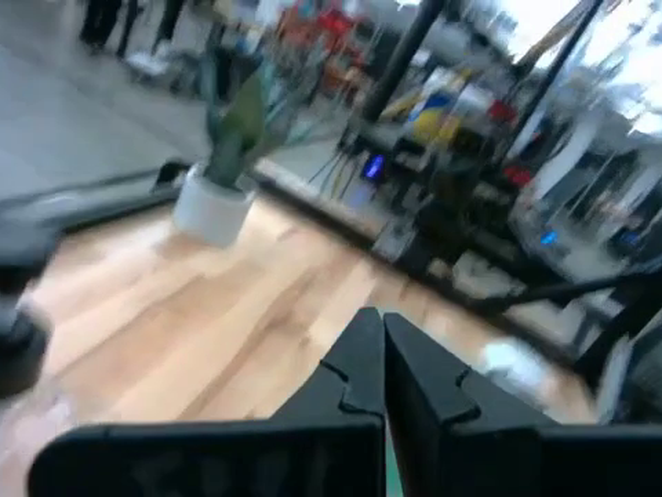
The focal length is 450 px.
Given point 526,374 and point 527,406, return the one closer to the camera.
point 527,406

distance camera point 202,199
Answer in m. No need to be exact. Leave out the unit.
0.56

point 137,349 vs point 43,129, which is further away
point 43,129

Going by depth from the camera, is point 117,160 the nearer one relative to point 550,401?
nope

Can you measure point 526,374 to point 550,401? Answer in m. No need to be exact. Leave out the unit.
0.04

